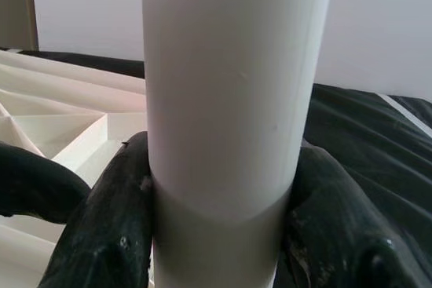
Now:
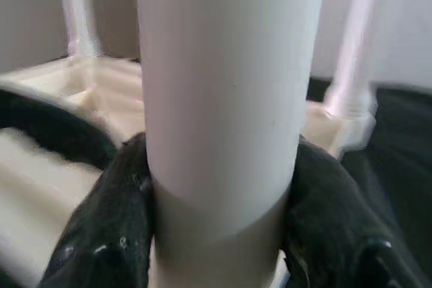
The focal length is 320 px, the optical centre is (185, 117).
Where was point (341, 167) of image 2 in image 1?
on the gripper
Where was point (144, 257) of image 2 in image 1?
on the gripper
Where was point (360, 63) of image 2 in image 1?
hidden
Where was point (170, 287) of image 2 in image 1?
on the gripper
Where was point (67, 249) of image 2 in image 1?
on the gripper
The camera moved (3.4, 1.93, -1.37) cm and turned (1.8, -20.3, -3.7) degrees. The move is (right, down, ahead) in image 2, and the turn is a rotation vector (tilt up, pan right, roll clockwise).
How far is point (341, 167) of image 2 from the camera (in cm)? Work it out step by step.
Match in image 1: it moves with the camera, so can't triangulate
Depth ≈ 7.0 cm
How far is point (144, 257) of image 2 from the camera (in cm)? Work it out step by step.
Match in image 1: it moves with the camera, so can't triangulate
Depth ≈ 6.4 cm
